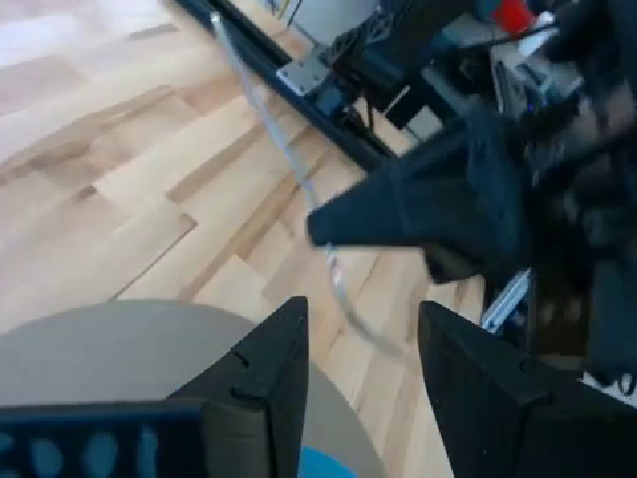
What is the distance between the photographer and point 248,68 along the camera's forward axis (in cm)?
60.9

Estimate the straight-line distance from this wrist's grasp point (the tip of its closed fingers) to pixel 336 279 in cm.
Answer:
37.3

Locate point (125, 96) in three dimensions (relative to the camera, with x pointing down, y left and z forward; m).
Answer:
(-0.149, 0.202, 0.453)

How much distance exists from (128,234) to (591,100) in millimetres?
346

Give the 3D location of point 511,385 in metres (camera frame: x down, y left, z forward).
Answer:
(0.022, -0.029, 0.064)

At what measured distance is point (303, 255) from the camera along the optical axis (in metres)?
0.473

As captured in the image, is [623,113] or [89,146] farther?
[89,146]

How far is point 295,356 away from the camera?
0.079m

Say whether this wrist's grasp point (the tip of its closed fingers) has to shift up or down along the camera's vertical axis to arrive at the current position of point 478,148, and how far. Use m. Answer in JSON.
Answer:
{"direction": "up", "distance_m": 0.054}

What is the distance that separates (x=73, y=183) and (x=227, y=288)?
0.157m

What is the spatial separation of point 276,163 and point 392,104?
459 millimetres

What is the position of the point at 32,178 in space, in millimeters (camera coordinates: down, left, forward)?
(-48, 229, 349)

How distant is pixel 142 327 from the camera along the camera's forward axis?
0.332m

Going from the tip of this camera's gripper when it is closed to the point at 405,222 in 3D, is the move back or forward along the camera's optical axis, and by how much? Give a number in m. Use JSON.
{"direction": "forward", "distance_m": 0.055}

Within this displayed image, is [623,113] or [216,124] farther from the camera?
[216,124]

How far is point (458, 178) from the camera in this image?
6.55 inches

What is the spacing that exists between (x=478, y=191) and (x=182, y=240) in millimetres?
300

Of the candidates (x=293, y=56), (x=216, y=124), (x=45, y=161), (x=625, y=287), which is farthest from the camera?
(x=293, y=56)

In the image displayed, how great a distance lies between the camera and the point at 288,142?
0.568 meters

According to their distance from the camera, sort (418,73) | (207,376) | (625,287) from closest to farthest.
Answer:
1. (207,376)
2. (625,287)
3. (418,73)

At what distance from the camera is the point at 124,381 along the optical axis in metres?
0.305

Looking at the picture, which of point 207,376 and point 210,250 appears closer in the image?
point 207,376

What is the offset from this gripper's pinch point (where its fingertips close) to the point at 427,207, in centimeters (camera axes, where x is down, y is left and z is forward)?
(-3.2, -2.9, 5.5)

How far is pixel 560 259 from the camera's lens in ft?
0.589

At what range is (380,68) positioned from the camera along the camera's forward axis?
0.547m

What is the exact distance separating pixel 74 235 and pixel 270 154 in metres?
0.253

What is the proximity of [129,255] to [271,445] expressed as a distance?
33.3cm
